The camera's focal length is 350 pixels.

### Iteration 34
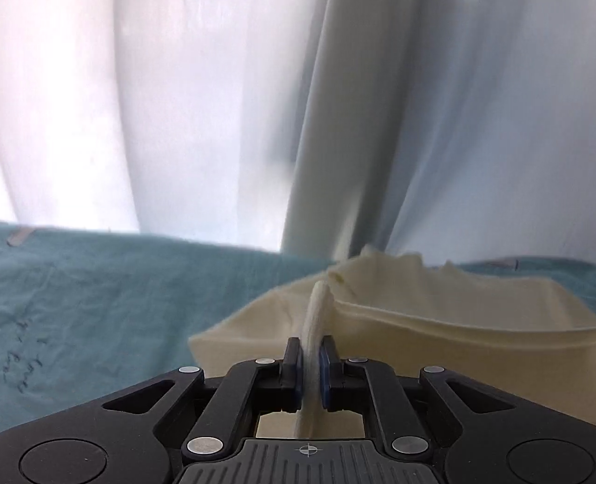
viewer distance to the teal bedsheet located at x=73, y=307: 27.1 cm
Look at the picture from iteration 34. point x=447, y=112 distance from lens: 33.8 cm
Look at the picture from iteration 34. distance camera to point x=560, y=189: 40.0 cm

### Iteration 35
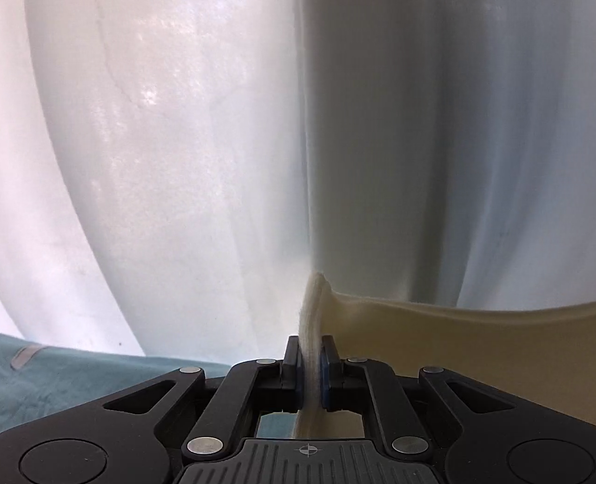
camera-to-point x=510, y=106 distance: 21.2 cm
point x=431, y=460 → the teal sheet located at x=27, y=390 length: 38.6 cm
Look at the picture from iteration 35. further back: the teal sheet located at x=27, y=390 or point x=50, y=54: the teal sheet located at x=27, y=390
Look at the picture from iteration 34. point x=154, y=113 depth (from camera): 31.3 cm
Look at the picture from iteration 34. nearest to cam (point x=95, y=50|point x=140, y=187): point x=95, y=50
